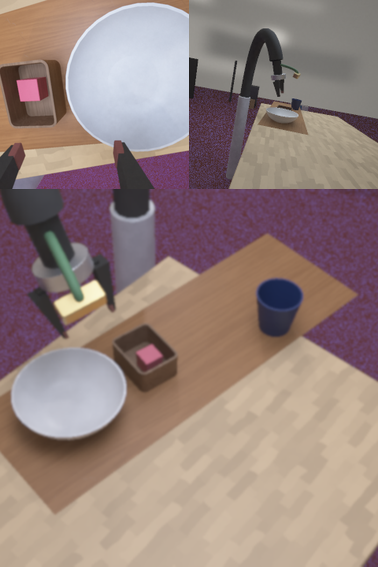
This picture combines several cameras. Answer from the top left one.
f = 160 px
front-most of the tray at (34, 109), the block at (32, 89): the block
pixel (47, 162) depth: 28.5 cm
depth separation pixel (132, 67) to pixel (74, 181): 85.2 cm
